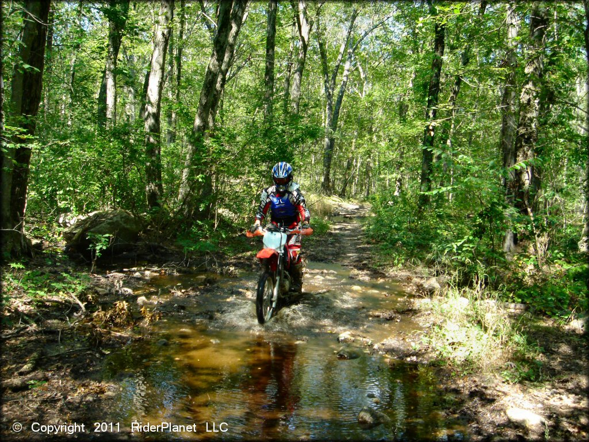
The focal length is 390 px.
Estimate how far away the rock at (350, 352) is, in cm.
523.8
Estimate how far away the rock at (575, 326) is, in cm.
572.7
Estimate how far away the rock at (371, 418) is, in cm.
368.1
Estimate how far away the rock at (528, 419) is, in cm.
349.2
